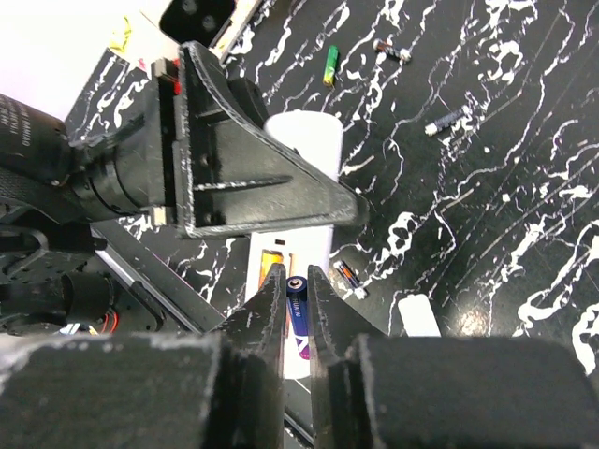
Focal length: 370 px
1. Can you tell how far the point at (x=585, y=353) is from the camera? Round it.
approx. 0.29 m
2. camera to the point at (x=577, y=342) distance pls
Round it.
approx. 0.29 m
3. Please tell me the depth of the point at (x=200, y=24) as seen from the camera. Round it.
approx. 0.22 m
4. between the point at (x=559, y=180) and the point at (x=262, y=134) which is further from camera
the point at (x=559, y=180)
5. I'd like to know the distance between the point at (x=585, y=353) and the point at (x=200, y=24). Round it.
approx. 0.37 m
